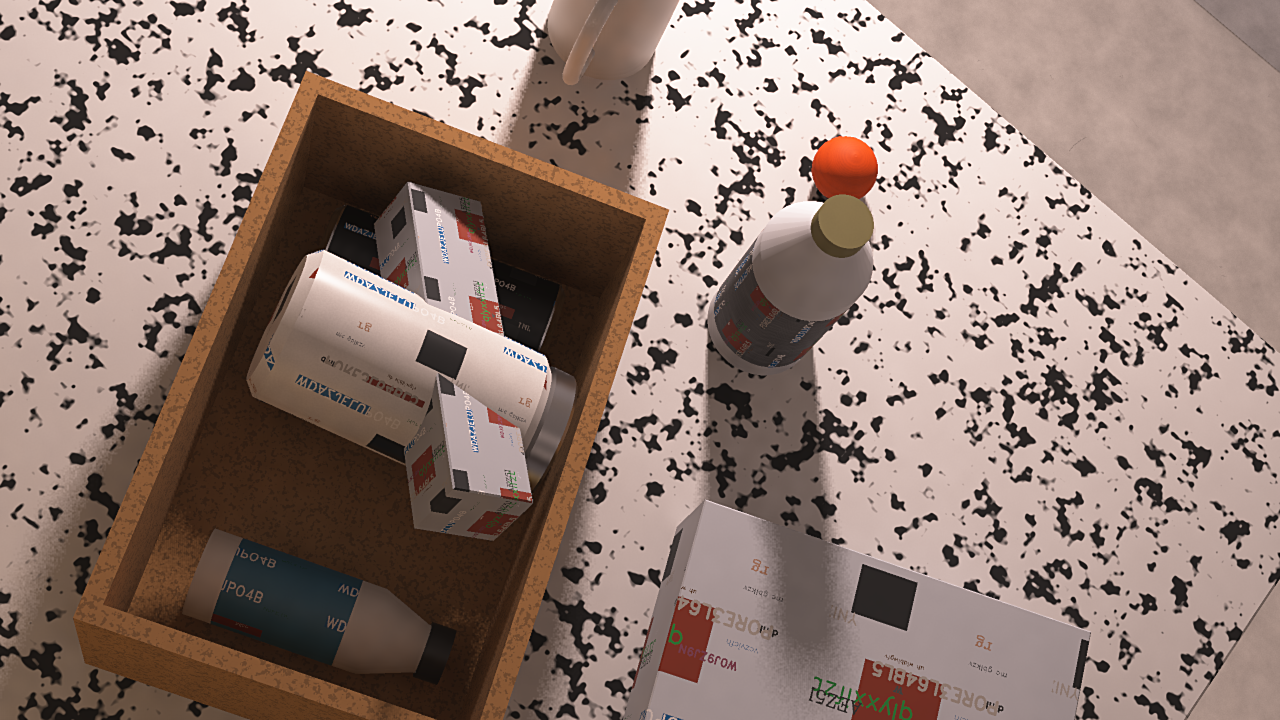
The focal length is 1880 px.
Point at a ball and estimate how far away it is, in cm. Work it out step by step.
Pixel: (844, 167)
Opposite edges: (812, 167), (877, 167)
Size in the image = 877 - 812 = 65 px
Physical size: about 3.8 cm
Depth = focal length * physical size / size in the image = 1880 * 3.8 / 65 = 109.9 cm
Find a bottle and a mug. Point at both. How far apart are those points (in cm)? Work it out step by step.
Bottle: pixel (793, 284), depth: about 98.9 cm
Mug: pixel (612, 33), depth: about 108.3 cm
Difference across the image: about 17.7 cm
Depth difference = 108.3 - 98.9 = 9.4 cm
Distance = sqrt(difference across the image^2 + depth difference^2) = sqrt(17.7^2 + 9.4^2) = 20.0 cm
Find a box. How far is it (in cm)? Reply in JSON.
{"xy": [456, 428], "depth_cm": 88.9}
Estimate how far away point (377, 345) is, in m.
0.89
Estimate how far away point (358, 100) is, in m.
0.96
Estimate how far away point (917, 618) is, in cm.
100.2
